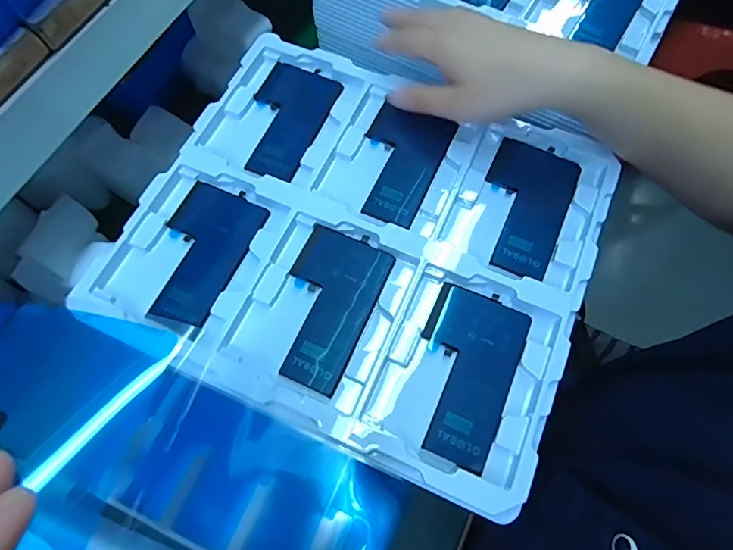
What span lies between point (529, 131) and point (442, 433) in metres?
0.243

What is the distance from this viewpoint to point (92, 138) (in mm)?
422

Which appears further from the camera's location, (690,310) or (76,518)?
(690,310)

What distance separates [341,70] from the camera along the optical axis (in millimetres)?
388

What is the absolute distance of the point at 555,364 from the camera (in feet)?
0.964

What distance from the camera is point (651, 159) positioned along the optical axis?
335mm

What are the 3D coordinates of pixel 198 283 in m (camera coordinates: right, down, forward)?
(-0.120, 0.006, 0.321)

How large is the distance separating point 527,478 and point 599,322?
1.182ft

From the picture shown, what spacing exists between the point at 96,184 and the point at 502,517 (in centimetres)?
46.3

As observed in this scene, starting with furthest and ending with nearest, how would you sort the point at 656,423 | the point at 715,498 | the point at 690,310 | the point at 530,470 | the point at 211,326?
the point at 690,310 → the point at 211,326 → the point at 530,470 → the point at 656,423 → the point at 715,498

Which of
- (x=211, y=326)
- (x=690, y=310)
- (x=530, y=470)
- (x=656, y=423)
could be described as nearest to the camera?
(x=656, y=423)

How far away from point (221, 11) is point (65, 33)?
0.239 metres

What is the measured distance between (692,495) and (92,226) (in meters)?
0.449

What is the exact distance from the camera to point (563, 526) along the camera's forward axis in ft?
0.802

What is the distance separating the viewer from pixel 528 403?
0.288 meters

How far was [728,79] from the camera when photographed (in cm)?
103.3

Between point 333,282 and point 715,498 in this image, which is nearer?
point 715,498

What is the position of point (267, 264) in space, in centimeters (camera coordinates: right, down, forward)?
(-7.0, -0.8, 32.2)

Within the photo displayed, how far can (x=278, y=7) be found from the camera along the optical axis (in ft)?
3.436

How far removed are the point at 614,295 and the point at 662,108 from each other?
0.292 meters

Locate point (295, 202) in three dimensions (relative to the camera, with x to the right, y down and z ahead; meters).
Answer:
(-0.053, -0.054, 0.338)

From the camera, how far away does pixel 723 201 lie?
334mm

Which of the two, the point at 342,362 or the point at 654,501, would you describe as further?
the point at 342,362
